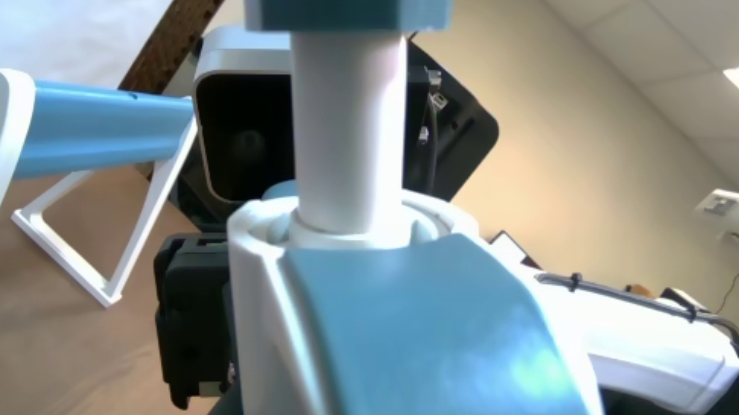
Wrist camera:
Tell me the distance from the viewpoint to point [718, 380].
0.330 m
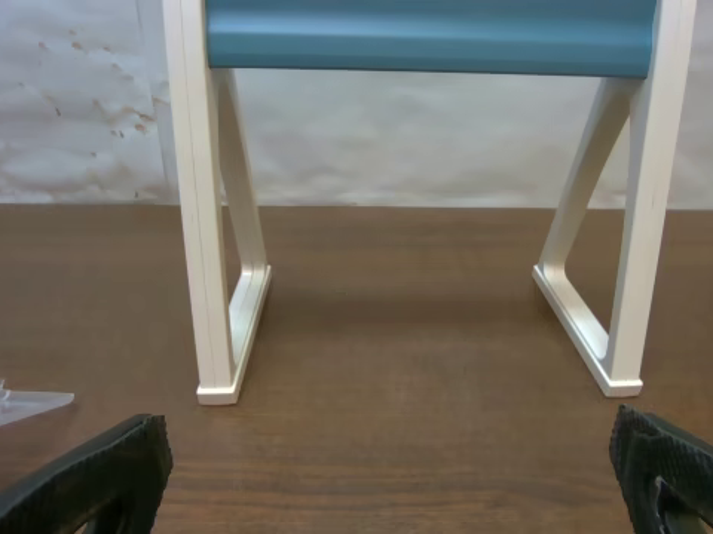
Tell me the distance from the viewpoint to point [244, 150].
0.376 m
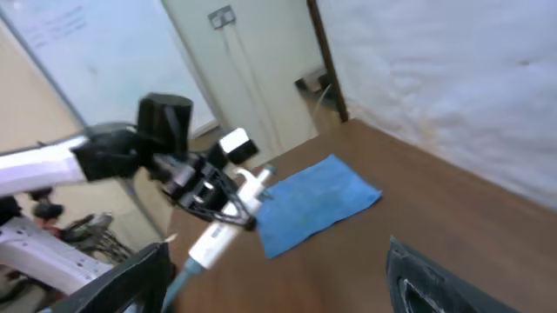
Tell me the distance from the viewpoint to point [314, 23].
1.055 m
